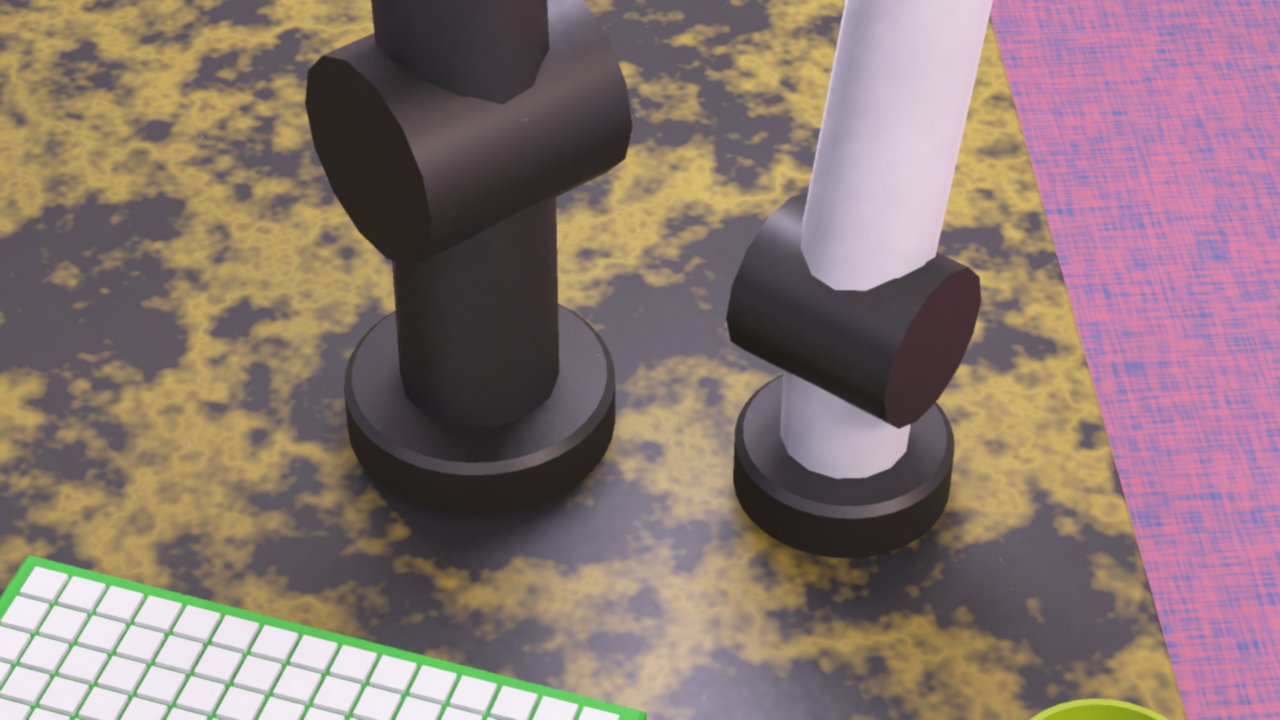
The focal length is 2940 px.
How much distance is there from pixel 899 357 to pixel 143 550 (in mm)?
370

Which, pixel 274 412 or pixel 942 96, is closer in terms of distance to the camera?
pixel 942 96

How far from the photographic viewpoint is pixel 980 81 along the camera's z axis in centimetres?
164.5

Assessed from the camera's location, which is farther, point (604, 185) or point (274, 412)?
point (604, 185)

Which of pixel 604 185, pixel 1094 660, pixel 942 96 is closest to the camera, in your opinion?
pixel 942 96

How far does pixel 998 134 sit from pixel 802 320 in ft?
1.13

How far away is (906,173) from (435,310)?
231 millimetres

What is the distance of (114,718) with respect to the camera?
1.29 meters

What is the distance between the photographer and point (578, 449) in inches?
54.87

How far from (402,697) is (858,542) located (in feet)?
0.74

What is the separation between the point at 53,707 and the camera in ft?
4.23

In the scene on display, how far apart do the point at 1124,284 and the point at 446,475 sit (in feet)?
3.88

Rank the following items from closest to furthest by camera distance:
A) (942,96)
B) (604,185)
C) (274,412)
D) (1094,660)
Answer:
(942,96) < (1094,660) < (274,412) < (604,185)

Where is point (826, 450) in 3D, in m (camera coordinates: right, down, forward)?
(0.086, 0.042, 1.360)

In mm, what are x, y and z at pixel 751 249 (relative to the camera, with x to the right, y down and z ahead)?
(50, -50, 1320)

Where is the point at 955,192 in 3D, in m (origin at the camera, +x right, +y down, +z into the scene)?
(0.169, -0.090, 1.575)

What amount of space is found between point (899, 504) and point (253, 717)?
31.1 cm

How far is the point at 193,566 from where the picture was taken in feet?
4.51

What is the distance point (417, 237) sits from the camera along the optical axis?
127.8cm

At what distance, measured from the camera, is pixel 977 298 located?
1337mm

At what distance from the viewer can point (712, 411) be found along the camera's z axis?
4.763ft

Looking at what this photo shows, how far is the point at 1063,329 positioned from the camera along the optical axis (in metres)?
1.50
